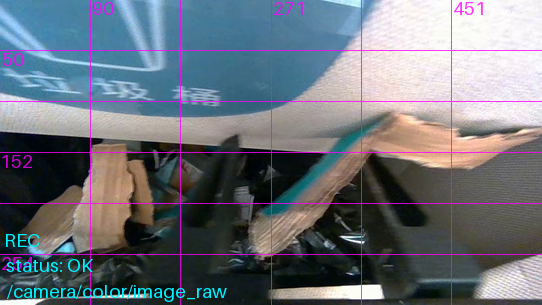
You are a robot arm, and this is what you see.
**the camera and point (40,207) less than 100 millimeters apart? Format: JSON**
{"result": false}

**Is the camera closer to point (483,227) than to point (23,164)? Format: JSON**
{"result": true}

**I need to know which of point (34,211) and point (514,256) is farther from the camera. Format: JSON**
{"result": "point (34,211)"}

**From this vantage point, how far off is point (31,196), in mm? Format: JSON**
{"result_mm": 231}

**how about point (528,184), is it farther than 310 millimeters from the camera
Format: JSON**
{"result": false}

